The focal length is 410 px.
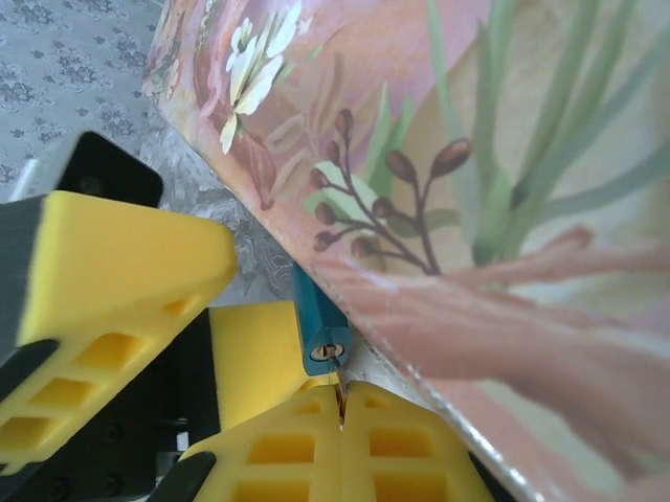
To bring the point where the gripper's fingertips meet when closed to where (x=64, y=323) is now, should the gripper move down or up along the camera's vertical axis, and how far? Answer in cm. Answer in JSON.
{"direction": "up", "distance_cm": 2.3}

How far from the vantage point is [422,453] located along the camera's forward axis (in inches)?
2.86

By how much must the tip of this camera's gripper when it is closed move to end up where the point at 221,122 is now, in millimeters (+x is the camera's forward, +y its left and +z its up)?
(1, 28, 65)

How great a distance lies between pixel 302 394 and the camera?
0.084m

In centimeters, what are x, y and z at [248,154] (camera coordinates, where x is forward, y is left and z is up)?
(8.1, 1.7, 1.9)

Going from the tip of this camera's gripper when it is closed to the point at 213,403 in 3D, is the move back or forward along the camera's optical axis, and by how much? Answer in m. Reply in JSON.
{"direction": "forward", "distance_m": 0.047}

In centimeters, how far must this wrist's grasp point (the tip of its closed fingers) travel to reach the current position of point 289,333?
4.8

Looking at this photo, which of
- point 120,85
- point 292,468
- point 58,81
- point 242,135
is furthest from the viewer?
point 120,85

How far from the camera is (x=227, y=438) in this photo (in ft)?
0.224

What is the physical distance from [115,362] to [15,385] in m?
0.017

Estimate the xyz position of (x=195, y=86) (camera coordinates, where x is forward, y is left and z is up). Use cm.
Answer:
(11.7, 4.1, 4.8)

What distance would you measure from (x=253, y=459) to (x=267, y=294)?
6.39 inches

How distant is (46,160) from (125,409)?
0.320ft

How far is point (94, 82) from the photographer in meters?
0.606

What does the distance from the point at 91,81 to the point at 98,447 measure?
647mm

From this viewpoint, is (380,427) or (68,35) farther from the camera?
(68,35)

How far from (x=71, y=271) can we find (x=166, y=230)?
0.062ft

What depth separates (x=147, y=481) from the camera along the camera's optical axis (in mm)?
129

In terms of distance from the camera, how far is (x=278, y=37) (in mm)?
81

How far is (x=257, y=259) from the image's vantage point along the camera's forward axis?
250mm

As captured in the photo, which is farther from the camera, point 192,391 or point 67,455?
point 192,391

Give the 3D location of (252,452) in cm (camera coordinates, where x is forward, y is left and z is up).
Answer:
(6.8, 1.4, -3.4)

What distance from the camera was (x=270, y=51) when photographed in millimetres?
83

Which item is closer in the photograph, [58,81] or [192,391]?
[192,391]

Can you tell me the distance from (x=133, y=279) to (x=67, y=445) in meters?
0.069

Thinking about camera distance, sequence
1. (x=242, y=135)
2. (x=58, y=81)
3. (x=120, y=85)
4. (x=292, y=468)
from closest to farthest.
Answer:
(x=292, y=468) → (x=242, y=135) → (x=58, y=81) → (x=120, y=85)

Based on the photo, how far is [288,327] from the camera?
140 mm
